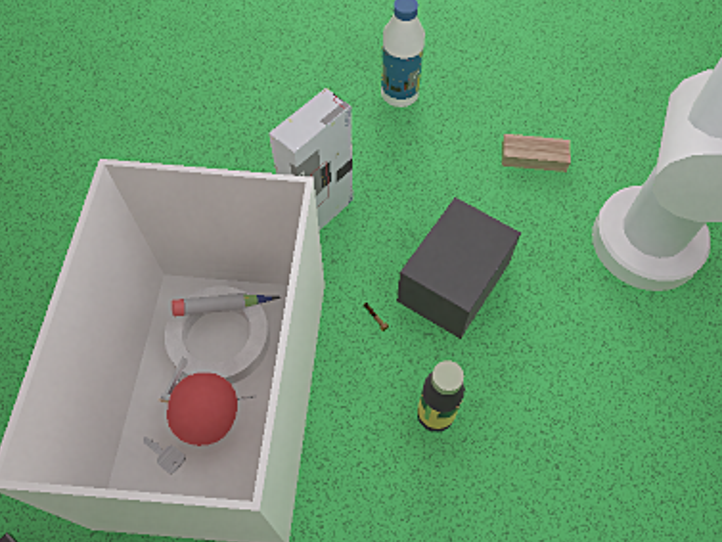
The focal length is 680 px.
Tell me how far it is between the box at pixel (318,152) and the surface at (284,104). I need it in centimetres. Number only.
25.8

Who is nearer to the camera, the surface at (284,104) or the box at pixel (318,152)?
box at pixel (318,152)

Please estimate how far the surface at (265,405) lies from the bottle at pixel (441,397). I need it in centimetres. Number only.
21.2

Find the depth of the surface at (238,223). I need it in centimetres. Number only.
71.8

Let me know whether the bottle at pixel (441,397) is farther from the camera than 100 cm.
No

Does the surface at (265,405) appear closer to the camera than the surface at (487,167) in this picture?
Yes

Which has the lower depth value, the surface at (573,232) or the surface at (152,424)?
surface at (152,424)

Is the separation between the surface at (135,374) and the camera under 56 cm?
No

